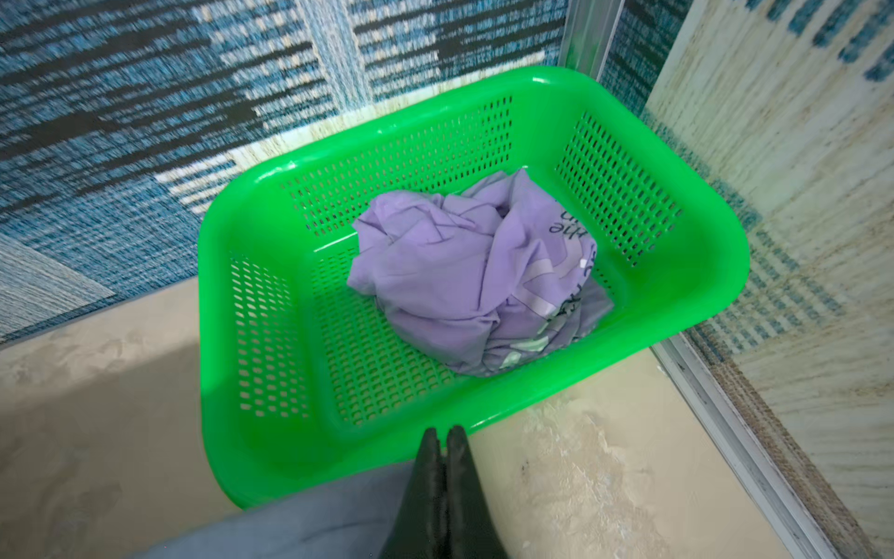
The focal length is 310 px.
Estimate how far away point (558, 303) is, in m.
0.24
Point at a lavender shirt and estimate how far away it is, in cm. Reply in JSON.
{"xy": [464, 270], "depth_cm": 27.2}
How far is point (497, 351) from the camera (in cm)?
25.6
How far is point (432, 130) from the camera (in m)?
0.31
